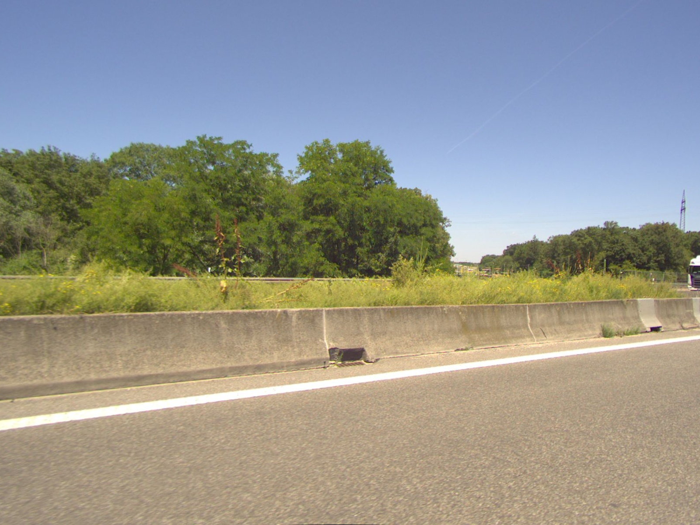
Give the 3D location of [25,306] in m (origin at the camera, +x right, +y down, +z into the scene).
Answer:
(-4.11, 0.54, 5.37)

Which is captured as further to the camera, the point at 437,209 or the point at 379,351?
the point at 437,209

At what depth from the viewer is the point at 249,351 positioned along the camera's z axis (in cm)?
633

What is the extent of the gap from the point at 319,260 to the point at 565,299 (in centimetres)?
2979

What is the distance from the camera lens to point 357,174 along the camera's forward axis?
132 ft

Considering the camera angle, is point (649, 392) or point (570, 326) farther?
point (570, 326)

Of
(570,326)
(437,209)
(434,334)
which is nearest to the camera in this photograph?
(434,334)

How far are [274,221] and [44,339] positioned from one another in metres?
28.0

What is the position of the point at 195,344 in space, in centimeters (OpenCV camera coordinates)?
(-222, 113, 612)

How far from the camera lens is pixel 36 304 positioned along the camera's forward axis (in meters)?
5.39

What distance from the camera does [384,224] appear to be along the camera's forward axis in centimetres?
3954

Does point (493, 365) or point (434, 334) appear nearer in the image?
point (493, 365)

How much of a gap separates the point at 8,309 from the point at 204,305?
2.43 metres

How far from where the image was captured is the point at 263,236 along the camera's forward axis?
32739 mm

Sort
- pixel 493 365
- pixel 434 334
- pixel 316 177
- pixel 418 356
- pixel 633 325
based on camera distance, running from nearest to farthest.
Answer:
pixel 493 365
pixel 418 356
pixel 434 334
pixel 633 325
pixel 316 177

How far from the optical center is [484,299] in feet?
30.8

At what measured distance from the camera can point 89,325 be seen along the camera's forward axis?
5433 millimetres

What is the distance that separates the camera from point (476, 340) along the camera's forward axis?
8.75m

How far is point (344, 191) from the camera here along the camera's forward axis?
41.5 metres

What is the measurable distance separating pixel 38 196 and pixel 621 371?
54332mm

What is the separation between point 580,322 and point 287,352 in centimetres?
777

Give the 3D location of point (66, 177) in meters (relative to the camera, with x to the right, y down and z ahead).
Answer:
(-37.40, -10.72, 56.19)

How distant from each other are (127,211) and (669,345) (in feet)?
91.3
